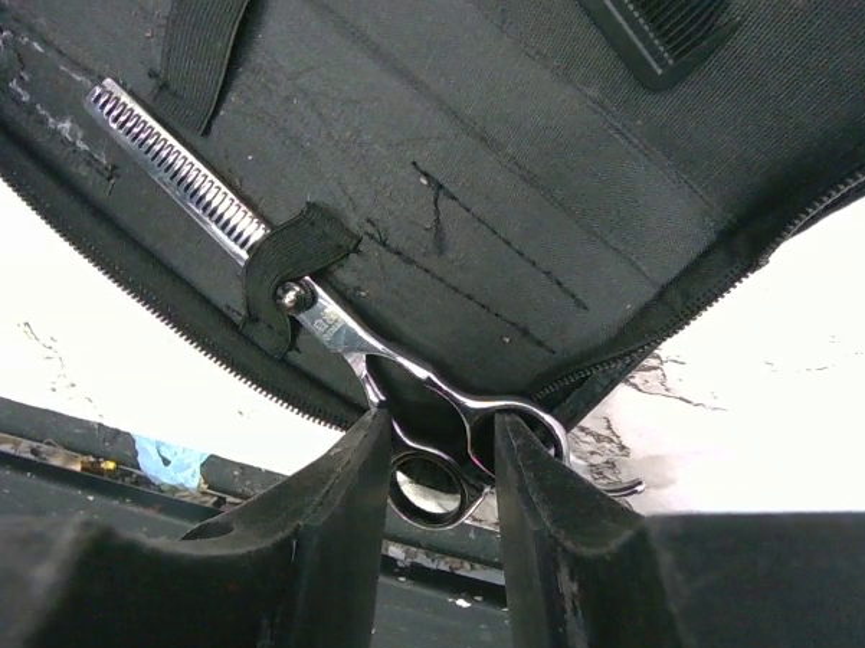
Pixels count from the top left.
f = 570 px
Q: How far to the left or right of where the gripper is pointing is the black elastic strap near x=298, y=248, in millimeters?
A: Roughly 36 mm left.
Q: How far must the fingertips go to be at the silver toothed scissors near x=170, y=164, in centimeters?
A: 9.7 cm away.
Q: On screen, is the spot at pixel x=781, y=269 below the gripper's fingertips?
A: No.
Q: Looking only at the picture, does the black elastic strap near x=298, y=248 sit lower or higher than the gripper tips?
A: In the picture, the black elastic strap near x=298, y=248 appears higher than the gripper tips.
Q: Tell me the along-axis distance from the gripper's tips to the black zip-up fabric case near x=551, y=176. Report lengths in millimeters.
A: 31 mm ahead.
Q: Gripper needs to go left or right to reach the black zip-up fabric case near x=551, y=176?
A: Right!
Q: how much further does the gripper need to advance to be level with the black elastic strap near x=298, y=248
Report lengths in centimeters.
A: 3.1 cm from the fingertips.
